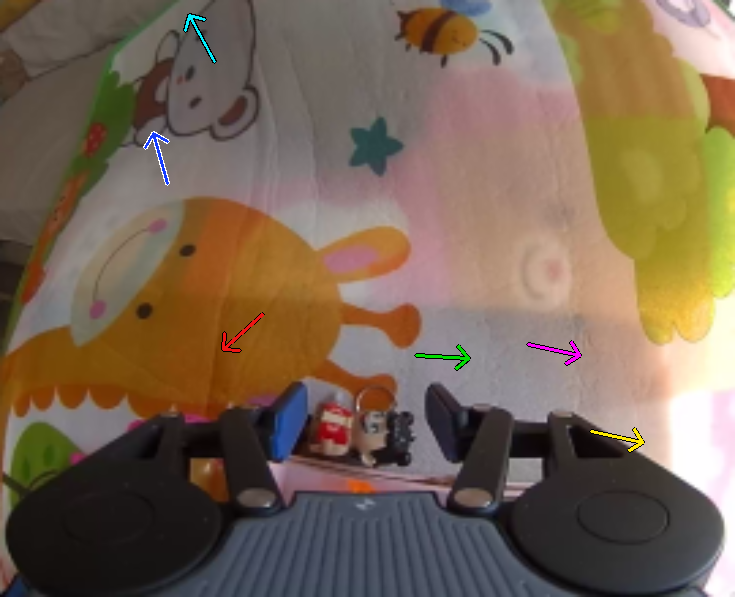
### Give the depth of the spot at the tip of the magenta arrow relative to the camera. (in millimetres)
209 mm.

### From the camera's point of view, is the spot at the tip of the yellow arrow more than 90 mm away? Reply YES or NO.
YES.

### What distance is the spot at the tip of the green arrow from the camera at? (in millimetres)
220 mm.

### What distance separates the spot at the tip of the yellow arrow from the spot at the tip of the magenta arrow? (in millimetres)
80 mm.

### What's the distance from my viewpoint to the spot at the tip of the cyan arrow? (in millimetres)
317 mm.

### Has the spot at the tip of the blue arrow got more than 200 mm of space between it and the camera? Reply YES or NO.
YES.

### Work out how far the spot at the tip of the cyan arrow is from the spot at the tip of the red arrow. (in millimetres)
419 mm.

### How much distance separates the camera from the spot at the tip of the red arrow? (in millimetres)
226 mm.

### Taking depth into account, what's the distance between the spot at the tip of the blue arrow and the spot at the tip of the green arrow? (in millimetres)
435 mm.

